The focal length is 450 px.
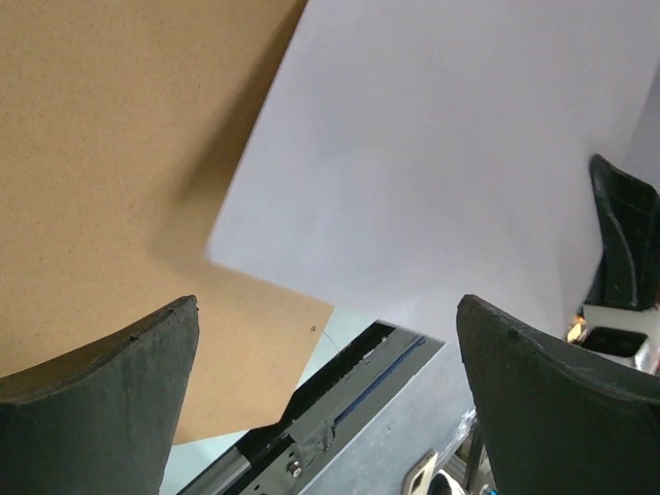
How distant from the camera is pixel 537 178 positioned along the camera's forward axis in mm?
315

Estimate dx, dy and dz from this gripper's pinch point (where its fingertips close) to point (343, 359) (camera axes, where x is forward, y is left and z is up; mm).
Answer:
(282, -15, -89)

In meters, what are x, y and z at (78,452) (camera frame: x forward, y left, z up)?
(0.078, 0.045, -0.036)

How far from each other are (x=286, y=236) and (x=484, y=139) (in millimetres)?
145

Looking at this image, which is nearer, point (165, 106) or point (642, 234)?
point (165, 106)

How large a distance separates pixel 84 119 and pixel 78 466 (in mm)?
147

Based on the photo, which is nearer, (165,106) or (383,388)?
(165,106)

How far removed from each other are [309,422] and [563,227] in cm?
28.4

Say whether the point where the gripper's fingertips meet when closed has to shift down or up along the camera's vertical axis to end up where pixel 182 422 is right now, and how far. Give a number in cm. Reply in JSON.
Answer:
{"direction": "down", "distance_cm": 9.8}

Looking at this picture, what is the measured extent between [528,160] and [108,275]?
272 millimetres

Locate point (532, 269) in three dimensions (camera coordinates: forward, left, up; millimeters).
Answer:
(333, -152, -17)

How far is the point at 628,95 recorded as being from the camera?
1.149 ft

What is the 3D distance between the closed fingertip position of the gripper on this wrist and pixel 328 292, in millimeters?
112

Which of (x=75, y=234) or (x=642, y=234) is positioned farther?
(x=642, y=234)

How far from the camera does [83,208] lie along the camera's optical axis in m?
0.194

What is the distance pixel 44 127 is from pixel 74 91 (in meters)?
0.018

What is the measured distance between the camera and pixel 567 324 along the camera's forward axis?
371 mm

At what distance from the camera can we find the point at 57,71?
6.56 inches

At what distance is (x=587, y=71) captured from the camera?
12.55 inches

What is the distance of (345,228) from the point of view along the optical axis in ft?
0.845

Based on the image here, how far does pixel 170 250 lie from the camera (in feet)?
0.770

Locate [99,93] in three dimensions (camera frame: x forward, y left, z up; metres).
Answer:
(0.180, 0.094, 0.063)

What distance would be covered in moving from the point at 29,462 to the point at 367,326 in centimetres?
38.0

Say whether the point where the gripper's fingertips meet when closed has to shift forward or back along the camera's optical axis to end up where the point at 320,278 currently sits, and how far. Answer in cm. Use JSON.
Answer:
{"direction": "forward", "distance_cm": 10.9}

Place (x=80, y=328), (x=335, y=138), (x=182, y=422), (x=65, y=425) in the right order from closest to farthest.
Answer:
(x=65, y=425) < (x=80, y=328) < (x=335, y=138) < (x=182, y=422)

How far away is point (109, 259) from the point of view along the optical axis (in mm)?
212

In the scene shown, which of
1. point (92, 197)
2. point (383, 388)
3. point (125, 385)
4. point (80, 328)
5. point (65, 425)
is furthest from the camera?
point (383, 388)
